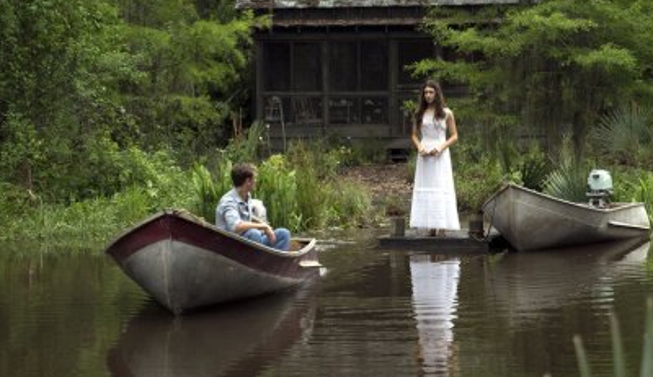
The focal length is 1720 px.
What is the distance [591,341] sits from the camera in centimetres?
1337

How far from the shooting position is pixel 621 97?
3134cm

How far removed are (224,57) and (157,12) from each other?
342 centimetres

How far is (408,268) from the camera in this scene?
20.3 m

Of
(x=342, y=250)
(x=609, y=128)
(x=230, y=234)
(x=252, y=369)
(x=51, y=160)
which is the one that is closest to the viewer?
(x=252, y=369)

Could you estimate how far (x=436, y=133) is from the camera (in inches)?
903

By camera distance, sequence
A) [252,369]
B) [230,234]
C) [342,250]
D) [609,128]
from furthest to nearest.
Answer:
[609,128] > [342,250] > [230,234] > [252,369]

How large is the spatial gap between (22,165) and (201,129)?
10180 millimetres

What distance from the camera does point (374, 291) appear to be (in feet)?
58.3

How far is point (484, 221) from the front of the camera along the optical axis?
23.7 metres

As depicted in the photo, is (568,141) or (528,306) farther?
(568,141)

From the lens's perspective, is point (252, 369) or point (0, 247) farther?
point (0, 247)

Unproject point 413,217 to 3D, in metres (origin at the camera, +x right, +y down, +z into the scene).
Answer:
(1.18, 0.40, 23.21)

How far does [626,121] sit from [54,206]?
1190cm

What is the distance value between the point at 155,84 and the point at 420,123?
49.4 feet

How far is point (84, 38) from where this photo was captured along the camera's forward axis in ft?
96.1

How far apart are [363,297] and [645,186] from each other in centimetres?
1061

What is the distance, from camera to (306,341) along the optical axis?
46.4 ft

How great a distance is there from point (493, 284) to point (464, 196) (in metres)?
12.4

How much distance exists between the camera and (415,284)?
18.4 m

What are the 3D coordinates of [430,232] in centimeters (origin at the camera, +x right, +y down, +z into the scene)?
(142, 60, 2352)

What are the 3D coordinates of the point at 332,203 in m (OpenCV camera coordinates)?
(0.09, 0.24, 28.11)

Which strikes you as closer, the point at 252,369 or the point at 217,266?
the point at 252,369
